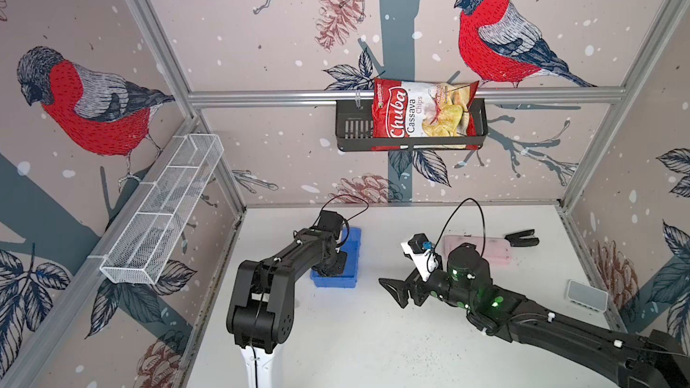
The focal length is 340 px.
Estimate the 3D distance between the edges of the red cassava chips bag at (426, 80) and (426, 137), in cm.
13.7
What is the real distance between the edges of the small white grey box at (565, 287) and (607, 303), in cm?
11.7
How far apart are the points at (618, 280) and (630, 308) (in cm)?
8.6
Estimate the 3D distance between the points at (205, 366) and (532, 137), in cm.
114.3
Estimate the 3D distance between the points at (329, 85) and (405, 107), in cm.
23.6
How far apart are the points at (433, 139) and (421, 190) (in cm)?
33.4
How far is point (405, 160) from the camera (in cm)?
114.9
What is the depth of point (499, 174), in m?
1.196
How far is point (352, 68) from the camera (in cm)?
91.9
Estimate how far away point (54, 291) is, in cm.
59.0
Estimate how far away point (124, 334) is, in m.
0.735
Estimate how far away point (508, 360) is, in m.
0.882
